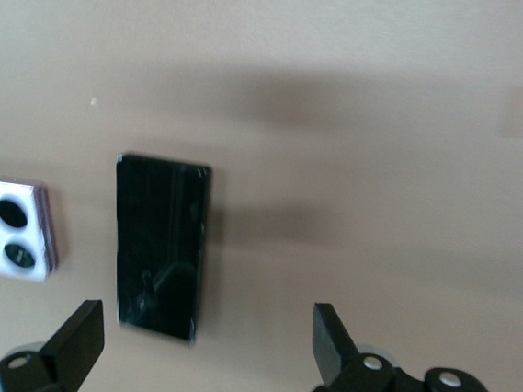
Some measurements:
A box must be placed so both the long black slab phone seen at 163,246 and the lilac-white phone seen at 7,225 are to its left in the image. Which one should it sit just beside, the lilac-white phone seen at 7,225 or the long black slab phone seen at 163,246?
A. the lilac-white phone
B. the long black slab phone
B
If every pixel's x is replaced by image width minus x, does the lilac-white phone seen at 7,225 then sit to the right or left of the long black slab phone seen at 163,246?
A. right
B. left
A
